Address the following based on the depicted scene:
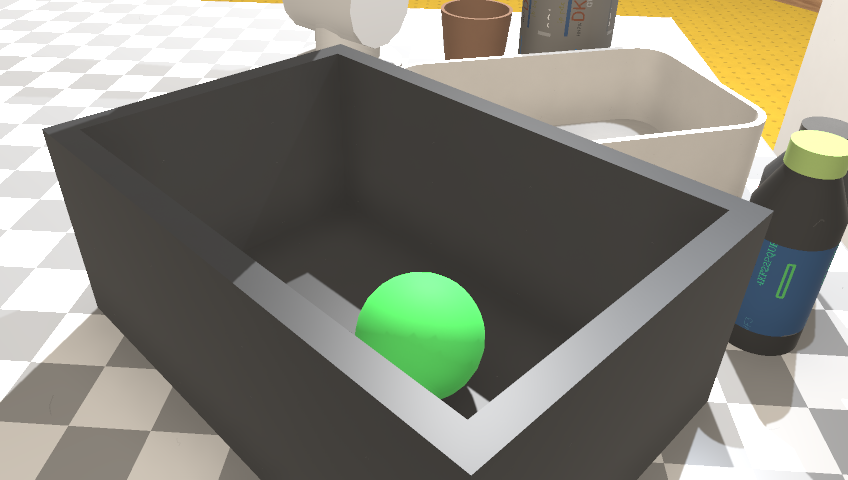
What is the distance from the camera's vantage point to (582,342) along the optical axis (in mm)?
238

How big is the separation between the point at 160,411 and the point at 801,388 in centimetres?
34.5

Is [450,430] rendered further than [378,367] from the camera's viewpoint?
No

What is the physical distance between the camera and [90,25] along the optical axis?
2.910ft

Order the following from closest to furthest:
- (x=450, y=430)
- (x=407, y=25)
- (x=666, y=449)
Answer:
(x=450, y=430)
(x=666, y=449)
(x=407, y=25)

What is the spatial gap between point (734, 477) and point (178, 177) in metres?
0.342

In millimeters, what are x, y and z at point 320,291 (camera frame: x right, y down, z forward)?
(-66, 33, 445)

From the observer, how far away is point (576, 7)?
0.623m

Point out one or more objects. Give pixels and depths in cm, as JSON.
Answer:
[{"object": "bottle", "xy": [794, 242], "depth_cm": 36.5}]

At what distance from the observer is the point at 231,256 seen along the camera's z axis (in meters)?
0.275

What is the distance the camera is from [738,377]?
15.47 inches

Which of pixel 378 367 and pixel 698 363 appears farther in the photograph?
pixel 698 363

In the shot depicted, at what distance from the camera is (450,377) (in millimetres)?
338

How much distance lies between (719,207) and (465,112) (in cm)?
15.3

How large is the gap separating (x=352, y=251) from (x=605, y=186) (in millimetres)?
194

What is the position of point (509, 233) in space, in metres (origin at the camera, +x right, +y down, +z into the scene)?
(0.051, -0.004, 0.417)

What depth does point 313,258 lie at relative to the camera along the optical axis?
47.5cm

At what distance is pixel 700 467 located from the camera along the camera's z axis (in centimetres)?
34.2
